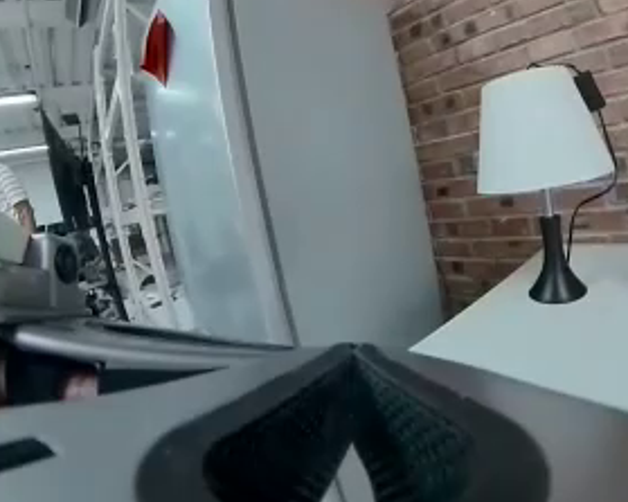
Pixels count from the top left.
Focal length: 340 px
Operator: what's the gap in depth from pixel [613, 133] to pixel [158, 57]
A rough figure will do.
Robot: About 5 inches
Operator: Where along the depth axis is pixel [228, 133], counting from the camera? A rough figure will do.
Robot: About 22 inches
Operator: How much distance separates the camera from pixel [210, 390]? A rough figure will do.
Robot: About 3 inches
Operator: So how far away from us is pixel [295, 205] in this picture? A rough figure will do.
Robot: About 26 inches
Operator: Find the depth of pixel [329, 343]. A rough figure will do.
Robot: About 28 inches
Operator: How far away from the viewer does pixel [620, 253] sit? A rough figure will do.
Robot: About 22 inches
